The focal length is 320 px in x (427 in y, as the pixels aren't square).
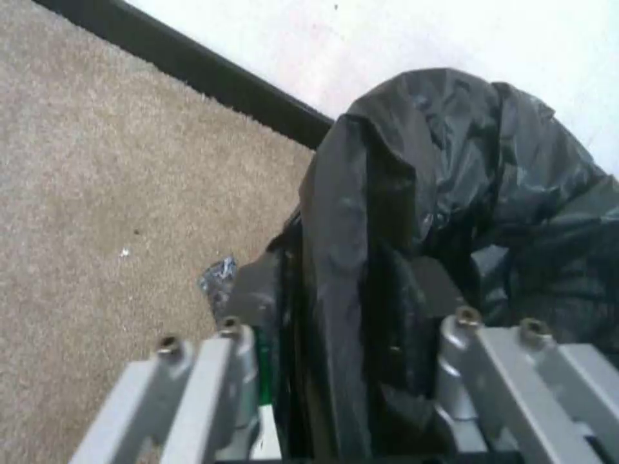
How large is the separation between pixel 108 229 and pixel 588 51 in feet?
1.935

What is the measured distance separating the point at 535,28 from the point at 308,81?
287 millimetres

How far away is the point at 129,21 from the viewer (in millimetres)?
413

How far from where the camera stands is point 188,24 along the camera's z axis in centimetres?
41.9

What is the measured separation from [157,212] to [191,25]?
20.2 centimetres

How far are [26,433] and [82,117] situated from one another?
0.262m

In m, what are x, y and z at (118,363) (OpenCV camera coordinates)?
(-0.182, 0.091, 0.295)

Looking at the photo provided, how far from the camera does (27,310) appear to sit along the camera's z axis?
0.921 feet

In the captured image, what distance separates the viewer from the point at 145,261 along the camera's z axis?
1.112 feet

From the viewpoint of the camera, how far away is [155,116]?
41.3 cm

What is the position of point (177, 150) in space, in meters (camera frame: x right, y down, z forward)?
(-0.173, -0.083, 0.407)

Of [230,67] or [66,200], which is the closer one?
[66,200]

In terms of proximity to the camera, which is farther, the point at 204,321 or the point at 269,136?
the point at 269,136

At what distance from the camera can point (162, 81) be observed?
440 millimetres

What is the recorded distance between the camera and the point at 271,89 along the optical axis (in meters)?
0.457

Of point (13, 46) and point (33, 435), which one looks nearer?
point (33, 435)

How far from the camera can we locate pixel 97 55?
1.359 feet

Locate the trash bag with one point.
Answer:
(399, 212)
